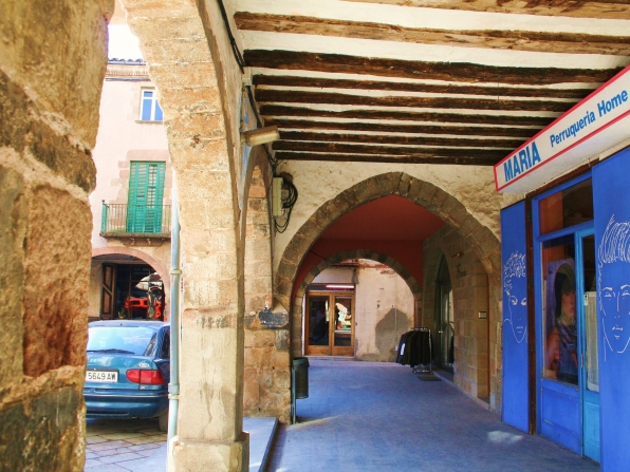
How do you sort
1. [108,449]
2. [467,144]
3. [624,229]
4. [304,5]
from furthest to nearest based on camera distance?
1. [467,144]
2. [108,449]
3. [624,229]
4. [304,5]

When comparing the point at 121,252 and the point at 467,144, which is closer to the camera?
the point at 467,144

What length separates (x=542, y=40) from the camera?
3.56m

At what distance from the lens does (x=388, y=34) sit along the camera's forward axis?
139 inches

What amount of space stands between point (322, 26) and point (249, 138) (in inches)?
38.2

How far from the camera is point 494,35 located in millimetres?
3535

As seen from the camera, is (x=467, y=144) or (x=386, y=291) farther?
(x=386, y=291)

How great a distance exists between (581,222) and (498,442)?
2278mm

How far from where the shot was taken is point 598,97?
12.1ft

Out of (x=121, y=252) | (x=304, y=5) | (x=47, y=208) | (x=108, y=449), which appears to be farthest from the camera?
(x=121, y=252)

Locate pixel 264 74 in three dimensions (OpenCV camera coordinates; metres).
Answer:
(-0.39, -1.25, 4.29)

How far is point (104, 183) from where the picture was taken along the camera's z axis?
49.5 feet

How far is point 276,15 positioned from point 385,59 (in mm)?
946

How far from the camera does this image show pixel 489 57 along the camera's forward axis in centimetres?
394

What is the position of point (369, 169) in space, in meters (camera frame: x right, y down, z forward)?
(0.65, -0.80, 6.62)

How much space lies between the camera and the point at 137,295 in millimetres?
17559

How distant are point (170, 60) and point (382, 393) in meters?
6.81

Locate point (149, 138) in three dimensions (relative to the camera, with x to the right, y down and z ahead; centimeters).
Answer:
(-449, -264, 1519)

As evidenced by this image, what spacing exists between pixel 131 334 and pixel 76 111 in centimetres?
526

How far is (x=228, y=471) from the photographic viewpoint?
146 inches

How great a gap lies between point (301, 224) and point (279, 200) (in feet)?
1.60

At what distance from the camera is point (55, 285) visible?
0.97 metres
